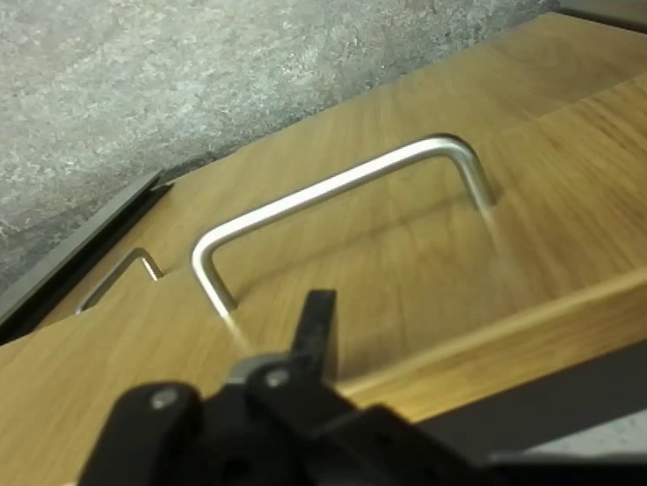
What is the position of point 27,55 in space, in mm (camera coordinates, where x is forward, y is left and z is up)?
(977, 427, 272)

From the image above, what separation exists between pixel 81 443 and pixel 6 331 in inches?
13.61

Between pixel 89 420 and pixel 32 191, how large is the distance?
933 millimetres

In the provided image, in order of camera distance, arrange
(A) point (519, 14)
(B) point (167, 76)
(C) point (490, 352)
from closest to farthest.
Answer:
1. (C) point (490, 352)
2. (A) point (519, 14)
3. (B) point (167, 76)

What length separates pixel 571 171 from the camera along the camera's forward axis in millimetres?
210

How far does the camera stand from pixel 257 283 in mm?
252

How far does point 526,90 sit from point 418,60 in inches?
17.97

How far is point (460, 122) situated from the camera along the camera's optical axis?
501mm

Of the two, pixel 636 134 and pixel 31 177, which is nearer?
pixel 636 134

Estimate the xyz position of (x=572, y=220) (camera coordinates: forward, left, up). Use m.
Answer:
(0.181, -0.072, 0.006)

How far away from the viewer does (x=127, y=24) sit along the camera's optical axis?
94.8 cm

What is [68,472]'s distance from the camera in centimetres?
19.0

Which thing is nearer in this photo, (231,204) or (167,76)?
(231,204)

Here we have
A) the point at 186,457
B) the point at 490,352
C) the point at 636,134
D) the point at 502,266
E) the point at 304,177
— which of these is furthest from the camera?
the point at 304,177

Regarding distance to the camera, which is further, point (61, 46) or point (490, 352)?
point (61, 46)

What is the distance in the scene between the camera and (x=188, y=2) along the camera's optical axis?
92.9 centimetres

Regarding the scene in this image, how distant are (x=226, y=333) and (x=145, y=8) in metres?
0.83

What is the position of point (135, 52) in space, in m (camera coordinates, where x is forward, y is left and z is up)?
(0.962, 0.270, 0.277)

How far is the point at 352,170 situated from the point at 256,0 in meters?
0.78

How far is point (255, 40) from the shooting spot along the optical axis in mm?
941

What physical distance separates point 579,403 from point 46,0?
3.239 ft

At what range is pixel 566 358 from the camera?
15.4 cm

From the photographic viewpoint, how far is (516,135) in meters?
0.27
